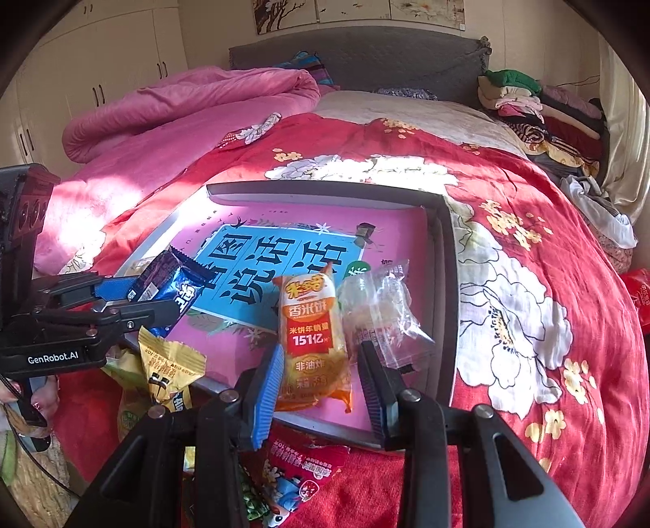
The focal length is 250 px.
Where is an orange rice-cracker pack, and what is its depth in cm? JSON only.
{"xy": [311, 337], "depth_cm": 13.2}
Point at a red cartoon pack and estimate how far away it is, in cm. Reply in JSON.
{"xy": [301, 459], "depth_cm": 9.4}
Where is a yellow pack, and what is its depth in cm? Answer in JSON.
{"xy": [171, 366], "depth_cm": 9.5}
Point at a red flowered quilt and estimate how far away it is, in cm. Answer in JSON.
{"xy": [528, 284], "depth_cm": 16.4}
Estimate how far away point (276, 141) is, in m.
0.456
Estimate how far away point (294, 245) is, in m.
0.230
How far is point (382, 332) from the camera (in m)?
0.127
